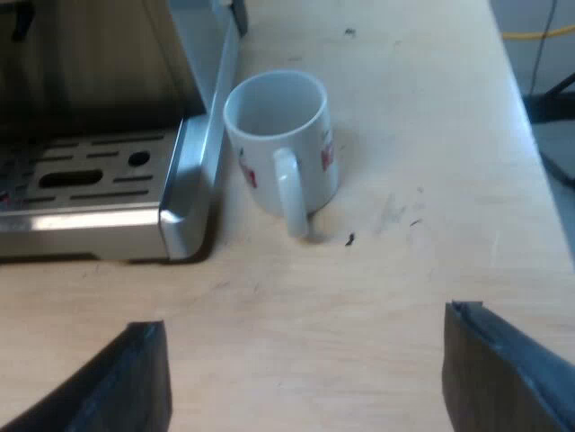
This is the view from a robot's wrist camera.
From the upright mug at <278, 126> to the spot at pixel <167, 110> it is 4.1 in.
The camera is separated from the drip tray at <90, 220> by 16.9 in.
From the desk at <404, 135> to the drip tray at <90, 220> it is 11.3 in.
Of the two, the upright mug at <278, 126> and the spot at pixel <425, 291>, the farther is the upright mug at <278, 126>.
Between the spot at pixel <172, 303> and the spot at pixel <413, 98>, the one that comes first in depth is the spot at pixel <172, 303>.
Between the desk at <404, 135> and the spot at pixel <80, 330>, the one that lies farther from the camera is the desk at <404, 135>.
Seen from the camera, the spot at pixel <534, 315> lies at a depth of 15.1 in.
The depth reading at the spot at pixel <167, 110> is 19.4 in.
